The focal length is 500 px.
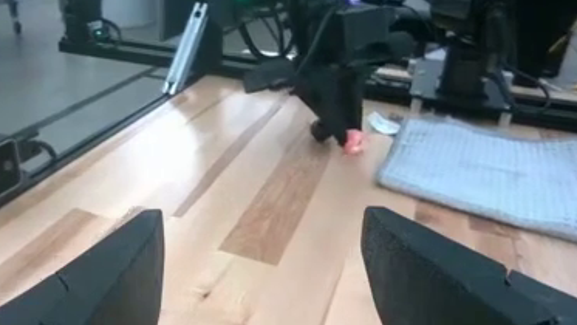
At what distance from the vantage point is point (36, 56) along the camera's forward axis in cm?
326.6

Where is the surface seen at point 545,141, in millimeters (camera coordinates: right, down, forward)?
(281, -24, 601)

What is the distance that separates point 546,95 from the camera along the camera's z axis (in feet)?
2.398

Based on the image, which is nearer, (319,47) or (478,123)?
(319,47)

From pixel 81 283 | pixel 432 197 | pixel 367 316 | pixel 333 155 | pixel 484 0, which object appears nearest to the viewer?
pixel 81 283

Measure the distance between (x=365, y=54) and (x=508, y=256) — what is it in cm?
22.0

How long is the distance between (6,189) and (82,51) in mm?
477

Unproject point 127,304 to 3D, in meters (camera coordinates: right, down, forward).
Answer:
(-0.025, 0.022, 0.076)

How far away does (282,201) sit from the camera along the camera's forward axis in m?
0.451

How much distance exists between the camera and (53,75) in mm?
2957

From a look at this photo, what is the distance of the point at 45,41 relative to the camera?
140.37 inches

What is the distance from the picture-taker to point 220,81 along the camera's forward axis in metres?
0.743

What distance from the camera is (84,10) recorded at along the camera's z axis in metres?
0.770

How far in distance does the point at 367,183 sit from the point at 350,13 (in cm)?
16.1

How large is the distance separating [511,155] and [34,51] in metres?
3.520

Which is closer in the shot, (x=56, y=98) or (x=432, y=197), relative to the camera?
(x=432, y=197)

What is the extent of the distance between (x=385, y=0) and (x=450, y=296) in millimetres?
1038

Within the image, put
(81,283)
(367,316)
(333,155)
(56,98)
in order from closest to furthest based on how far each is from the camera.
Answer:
(81,283)
(367,316)
(333,155)
(56,98)

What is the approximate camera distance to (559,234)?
1.455ft

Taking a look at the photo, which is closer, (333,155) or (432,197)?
(432,197)

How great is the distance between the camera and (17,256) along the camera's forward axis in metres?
0.342

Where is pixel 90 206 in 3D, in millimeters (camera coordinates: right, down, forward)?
(-168, 38, 410)

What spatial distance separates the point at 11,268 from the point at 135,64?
0.522 m
